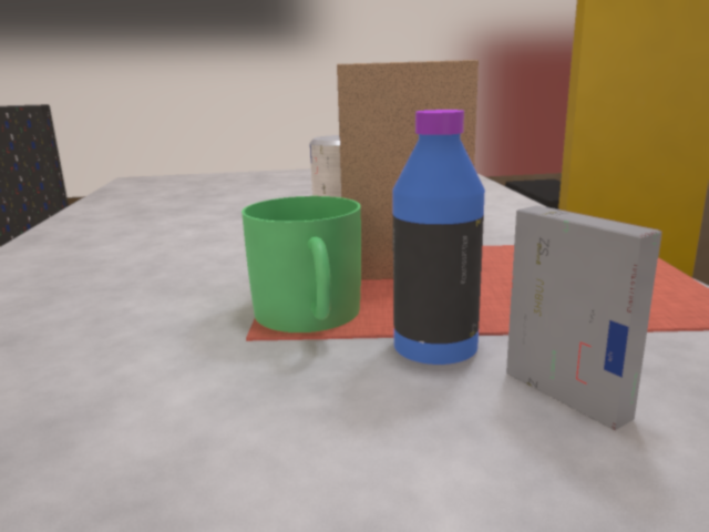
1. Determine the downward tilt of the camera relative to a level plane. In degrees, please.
18
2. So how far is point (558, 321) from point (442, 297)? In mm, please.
73
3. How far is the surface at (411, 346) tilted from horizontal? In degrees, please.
90
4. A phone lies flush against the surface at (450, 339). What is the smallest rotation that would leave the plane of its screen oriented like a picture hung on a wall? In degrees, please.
1
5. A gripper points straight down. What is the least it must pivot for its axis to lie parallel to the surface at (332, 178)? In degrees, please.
0
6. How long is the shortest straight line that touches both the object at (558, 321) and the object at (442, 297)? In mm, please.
27
